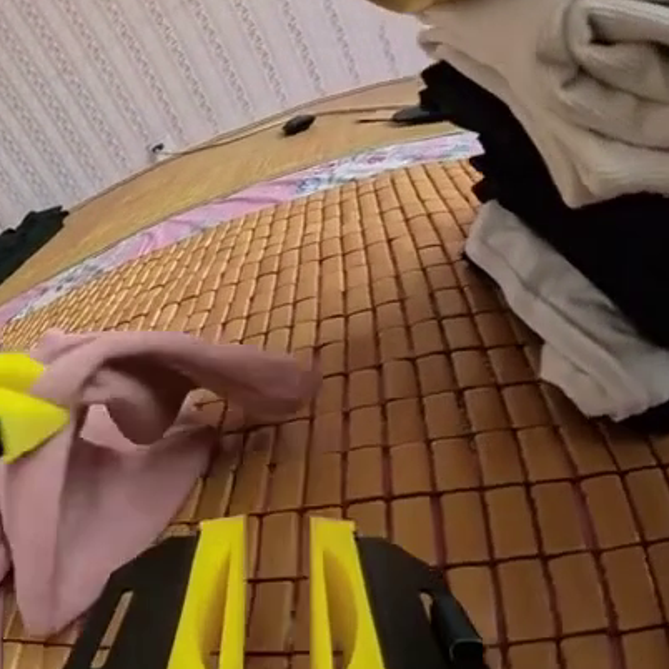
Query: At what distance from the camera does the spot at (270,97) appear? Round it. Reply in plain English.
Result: Its depth is about 155 centimetres.
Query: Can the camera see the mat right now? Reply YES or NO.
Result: YES
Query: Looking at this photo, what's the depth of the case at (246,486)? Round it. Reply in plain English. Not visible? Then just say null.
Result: null
